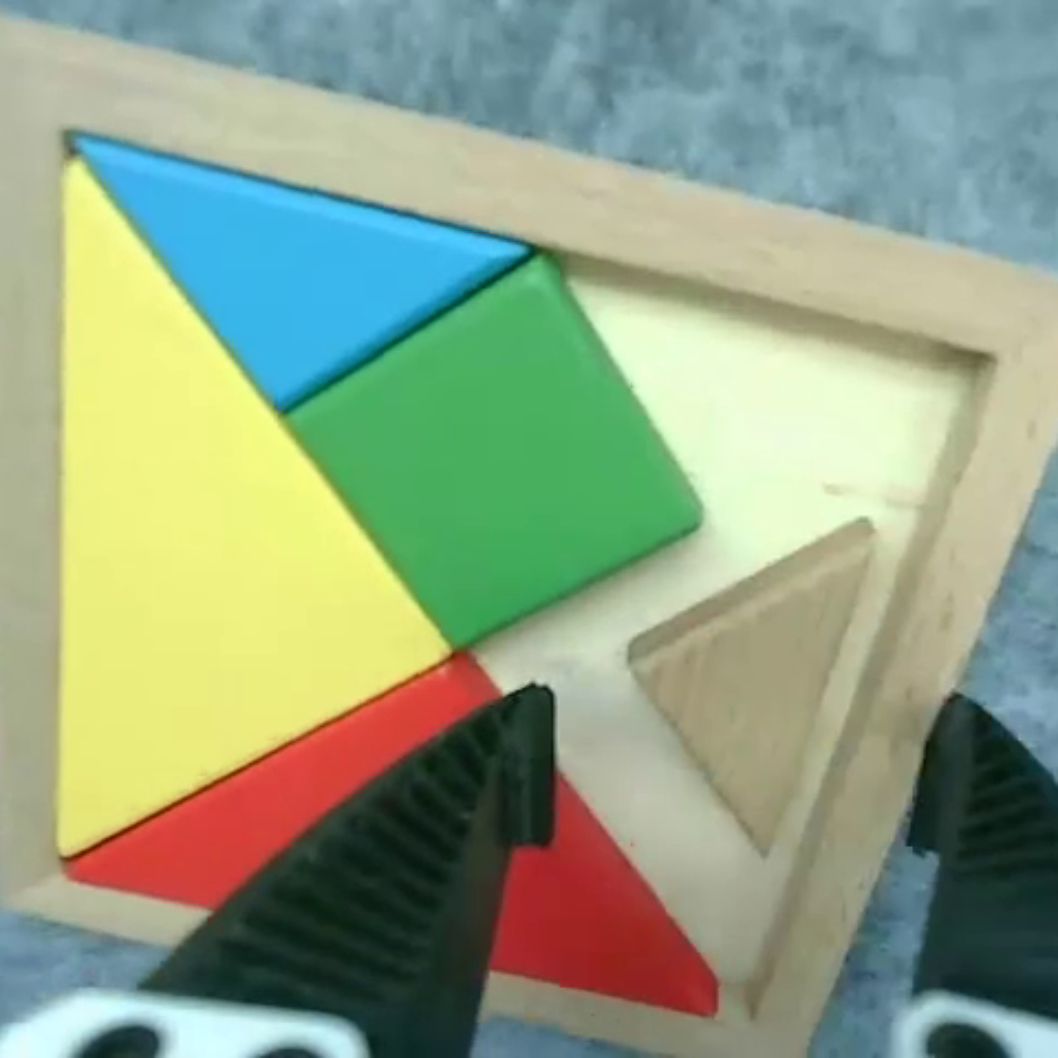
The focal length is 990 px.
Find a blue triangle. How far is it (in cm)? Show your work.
Position in the image: (289, 252)
Opposite edges: (257, 380), (303, 190)
Apparent size = sqrt((303 - 257)^2 + (380 - 190)^2) = 195 px
Physical size: about 2.2 cm
Depth = focal length * physical size / apparent size = 990 * 2.2 / 195 = 11.2 cm
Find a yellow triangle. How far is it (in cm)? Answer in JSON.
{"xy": [201, 508], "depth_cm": 12.4}
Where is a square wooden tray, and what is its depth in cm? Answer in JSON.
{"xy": [1015, 441], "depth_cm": 11.5}
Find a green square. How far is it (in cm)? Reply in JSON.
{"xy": [488, 452], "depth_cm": 11.7}
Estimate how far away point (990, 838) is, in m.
0.096
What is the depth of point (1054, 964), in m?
0.081
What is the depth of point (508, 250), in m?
0.110
